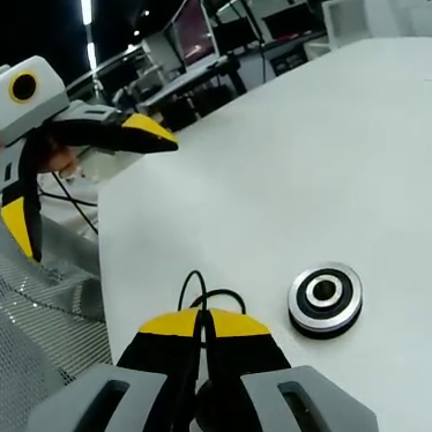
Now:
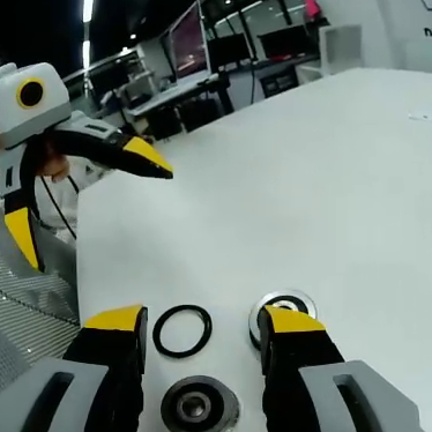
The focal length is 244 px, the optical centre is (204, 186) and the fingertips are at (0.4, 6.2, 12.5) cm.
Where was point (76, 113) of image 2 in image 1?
[75, 103]
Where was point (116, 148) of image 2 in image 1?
[115, 127]
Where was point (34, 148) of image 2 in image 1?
[34, 142]
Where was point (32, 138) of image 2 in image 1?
[31, 132]
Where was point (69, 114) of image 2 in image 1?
[68, 104]
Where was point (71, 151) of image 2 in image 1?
[73, 142]
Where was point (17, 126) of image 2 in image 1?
[14, 122]
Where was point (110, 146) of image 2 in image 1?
[109, 125]
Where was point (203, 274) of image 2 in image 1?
[228, 258]
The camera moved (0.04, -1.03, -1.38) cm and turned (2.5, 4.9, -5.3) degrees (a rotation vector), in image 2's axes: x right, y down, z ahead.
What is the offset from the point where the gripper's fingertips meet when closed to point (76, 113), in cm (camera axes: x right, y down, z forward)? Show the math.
Same point in image 1: (75, 103)
Lens distortion: too large to triangulate
Depth ~ 22.2 cm
Right of the camera ~ -13.3 cm
Down from the camera ~ -7.6 cm
From the fingertips = (right, down, depth) - fingertips = (-13.3, -7.6, 22.2) - (0.4, 6.2, 12.5) = (-13.7, -13.8, 9.7) cm
Would closing now pinch that exact spot? no
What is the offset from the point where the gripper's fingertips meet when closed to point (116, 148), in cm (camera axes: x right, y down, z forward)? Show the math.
Same point in image 1: (115, 127)
Lens distortion: too large to triangulate
Depth ~ 19.3 cm
Right of the camera ~ -7.4 cm
Down from the camera ~ -3.2 cm
From the fingertips = (right, down, depth) - fingertips = (-7.4, -3.2, 19.3) - (0.4, 6.2, 12.5) = (-7.8, -9.4, 6.8) cm
Would closing now pinch that exact spot? no
